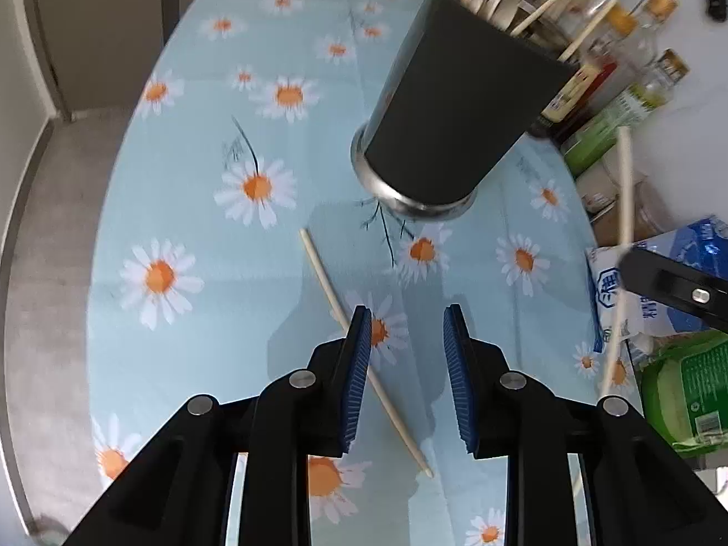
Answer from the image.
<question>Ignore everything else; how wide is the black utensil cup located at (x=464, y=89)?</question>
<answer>Just about 9.6 cm.</answer>
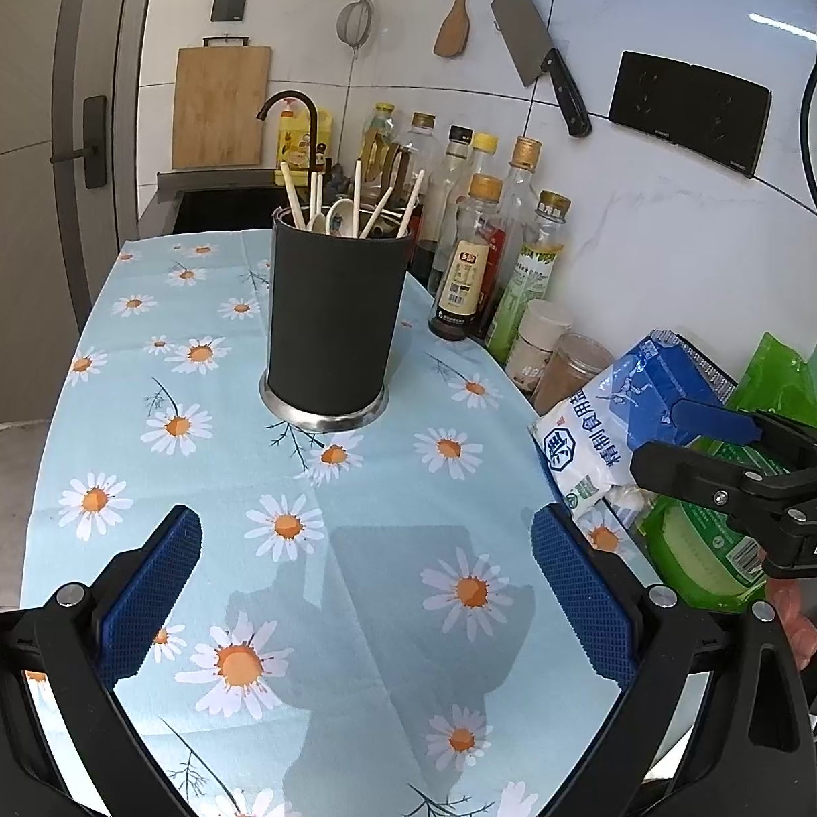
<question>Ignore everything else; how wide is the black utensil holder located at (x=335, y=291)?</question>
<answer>Just about 9.7 cm.</answer>
